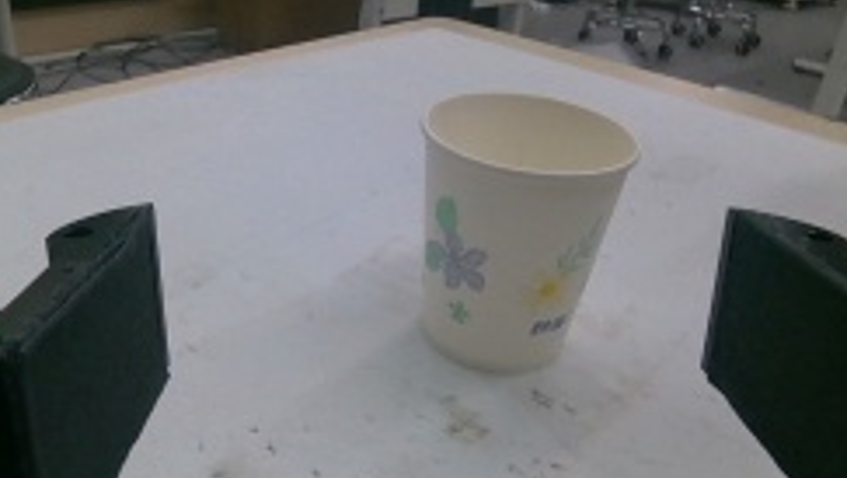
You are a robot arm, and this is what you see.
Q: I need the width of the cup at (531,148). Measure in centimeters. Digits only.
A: 5.6
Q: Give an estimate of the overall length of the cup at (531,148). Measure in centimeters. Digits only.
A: 9.7
